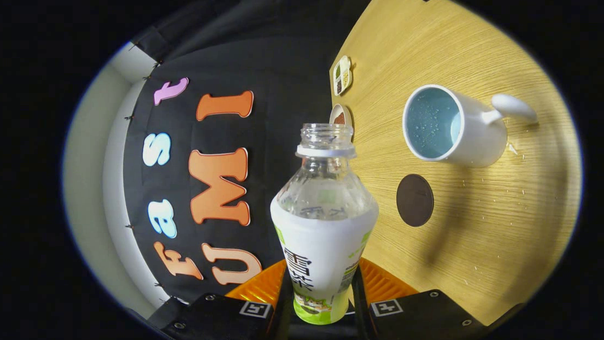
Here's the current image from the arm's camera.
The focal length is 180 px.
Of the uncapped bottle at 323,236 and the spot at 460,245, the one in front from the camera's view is the uncapped bottle at 323,236.
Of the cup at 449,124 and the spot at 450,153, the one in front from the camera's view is the spot at 450,153.
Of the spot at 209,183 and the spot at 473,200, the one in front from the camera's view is the spot at 473,200.
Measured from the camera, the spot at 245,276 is 685 mm away.
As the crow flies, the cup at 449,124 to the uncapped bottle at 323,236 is 250 mm.
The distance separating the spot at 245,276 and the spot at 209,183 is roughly 532 mm.
